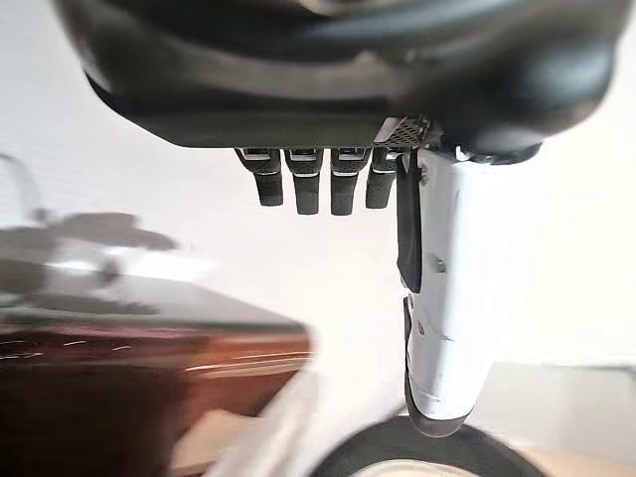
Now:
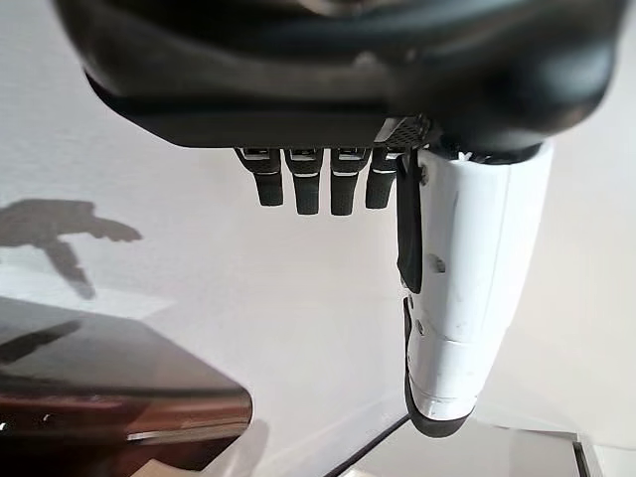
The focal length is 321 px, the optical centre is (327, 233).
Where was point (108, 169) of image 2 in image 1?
[128, 130]
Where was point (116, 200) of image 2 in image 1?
[142, 162]
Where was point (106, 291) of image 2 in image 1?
[149, 254]
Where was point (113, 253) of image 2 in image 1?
[149, 216]
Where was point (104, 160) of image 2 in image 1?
[123, 121]
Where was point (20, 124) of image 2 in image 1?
[33, 90]
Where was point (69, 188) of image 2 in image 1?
[93, 153]
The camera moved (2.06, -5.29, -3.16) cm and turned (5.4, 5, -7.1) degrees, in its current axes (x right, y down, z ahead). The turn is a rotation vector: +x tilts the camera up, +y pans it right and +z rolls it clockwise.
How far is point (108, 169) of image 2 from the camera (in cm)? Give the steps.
Match in image 1: (128, 130)
Lens distortion: small
Corrected for the turn = (128, 130) rotated by (-5.4, -5, 7.1) degrees = (107, 132)
Shift in y = 132 − 169 = -37 px
Pixels from centre = 132 − 233 = -101 px
Depth = (focal length × move down − pixels from centre × move ahead) ÷ shift = (321 × (-5.29) − (-101) × (-3.16)) ÷ (-37) = (-1698.09 − 319.16) ÷ (-37) = -2017.25 ÷ (-37) = 54.5 cm
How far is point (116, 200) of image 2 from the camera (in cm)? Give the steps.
Match in image 1: (142, 162)
Lens distortion: small
Corrected for the turn = (142, 162) rotated by (-5.4, -5, 7.1) degrees = (116, 165)
Shift in y = 165 − 200 = -35 px
Pixels from centre = 165 − 233 = -68 px
Depth = (focal length × move down − pixels from centre × move ahead) ÷ shift = (321 × (-5.29) − (-68) × (-3.16)) ÷ (-35) = (-1698.09 − 214.88) ÷ (-35) = -1912.97 ÷ (-35) = 54.7 cm
